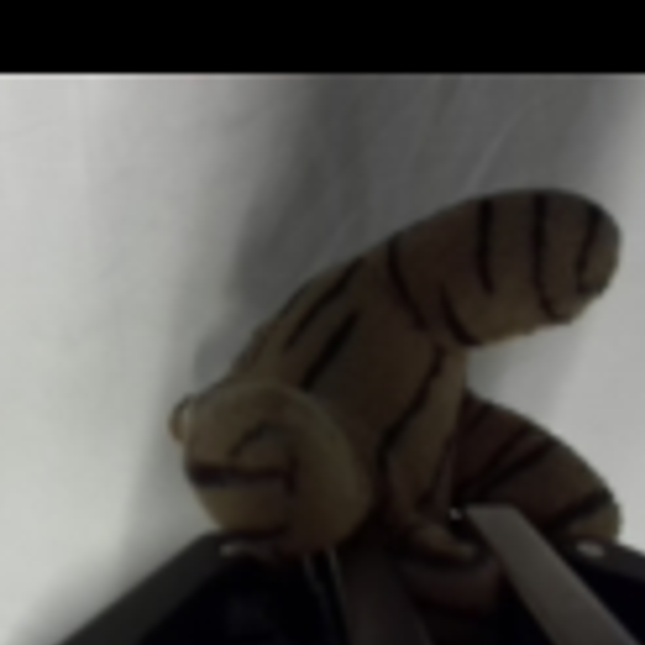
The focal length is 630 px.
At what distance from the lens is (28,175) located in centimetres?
20.9

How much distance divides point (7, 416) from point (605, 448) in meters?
0.220

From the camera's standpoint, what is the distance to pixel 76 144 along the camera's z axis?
211 mm

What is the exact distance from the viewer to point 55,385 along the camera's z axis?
216mm

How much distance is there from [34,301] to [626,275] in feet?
0.677

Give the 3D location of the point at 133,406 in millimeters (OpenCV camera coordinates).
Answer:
(-68, 30, 220)

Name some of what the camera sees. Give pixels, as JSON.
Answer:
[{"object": "tiger", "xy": [406, 406]}]

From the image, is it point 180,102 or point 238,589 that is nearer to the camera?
point 238,589

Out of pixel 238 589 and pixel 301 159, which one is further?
pixel 301 159

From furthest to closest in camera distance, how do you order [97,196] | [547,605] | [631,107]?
1. [631,107]
2. [97,196]
3. [547,605]

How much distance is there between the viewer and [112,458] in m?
0.220

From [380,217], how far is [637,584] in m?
0.150

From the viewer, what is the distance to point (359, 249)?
0.226 m

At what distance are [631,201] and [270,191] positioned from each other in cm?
12.3

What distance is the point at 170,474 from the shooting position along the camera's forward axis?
0.224 meters

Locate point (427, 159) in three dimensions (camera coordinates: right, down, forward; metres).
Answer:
(0.034, -0.053, 0.227)

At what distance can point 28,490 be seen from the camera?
0.712ft

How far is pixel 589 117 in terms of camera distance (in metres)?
0.233
